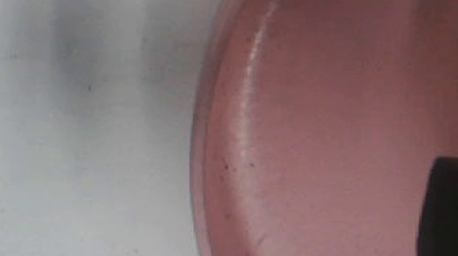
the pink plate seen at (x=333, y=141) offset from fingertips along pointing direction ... 6 cm.
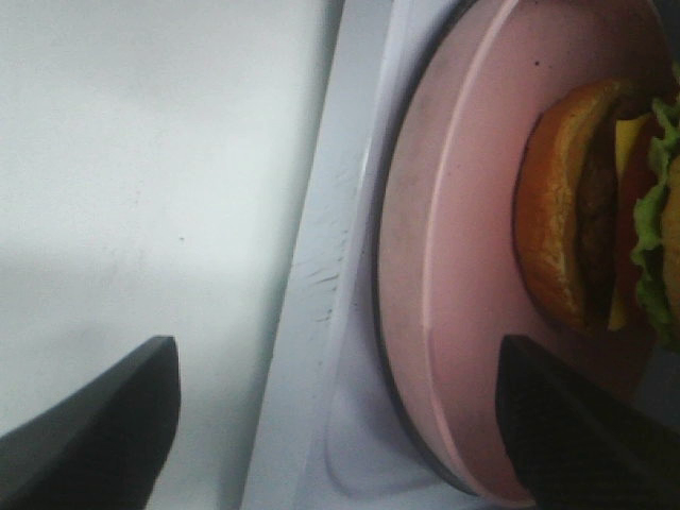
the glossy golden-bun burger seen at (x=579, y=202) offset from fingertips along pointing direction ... 10 cm.
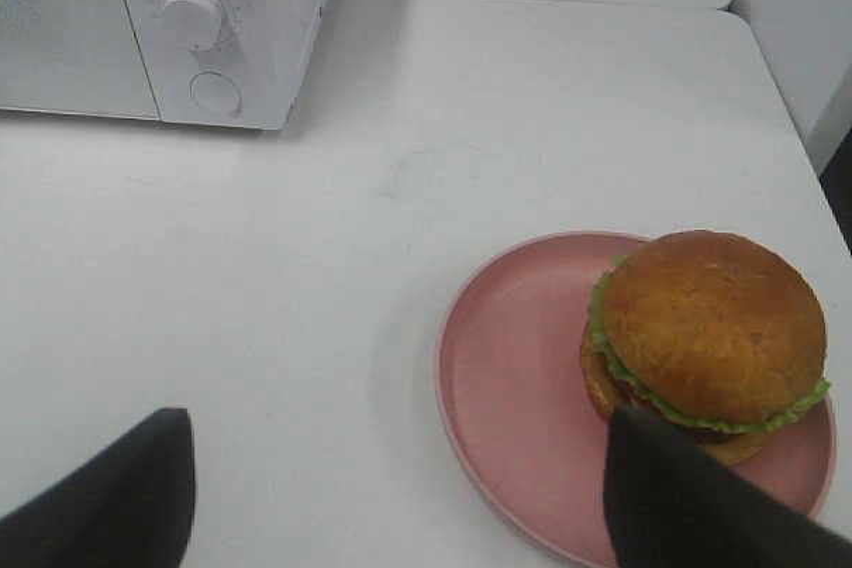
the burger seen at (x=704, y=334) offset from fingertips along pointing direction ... 17 cm.
